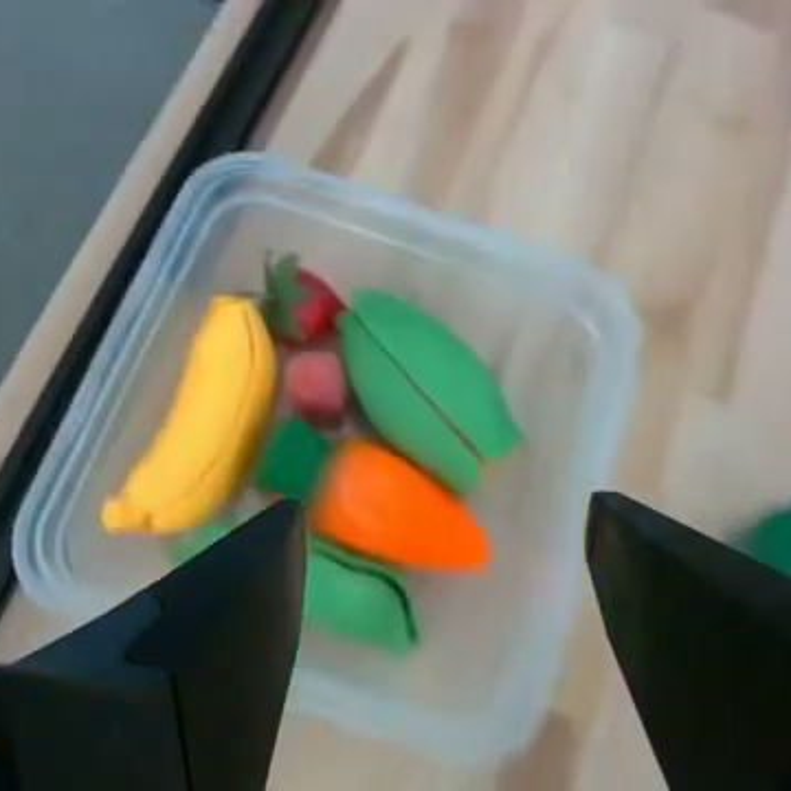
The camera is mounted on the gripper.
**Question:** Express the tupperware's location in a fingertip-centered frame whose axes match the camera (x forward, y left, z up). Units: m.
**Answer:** (0.154, 0.029, 0.005)

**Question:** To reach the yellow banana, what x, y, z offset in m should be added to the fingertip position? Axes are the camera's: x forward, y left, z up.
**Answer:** (0.151, 0.075, 0.015)

